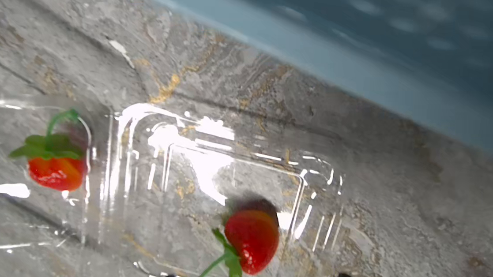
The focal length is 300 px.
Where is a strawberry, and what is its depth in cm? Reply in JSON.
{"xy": [55, 156], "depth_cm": 13.5}
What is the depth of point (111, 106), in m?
0.140
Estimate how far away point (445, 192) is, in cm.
13.7
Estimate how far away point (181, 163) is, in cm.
14.5
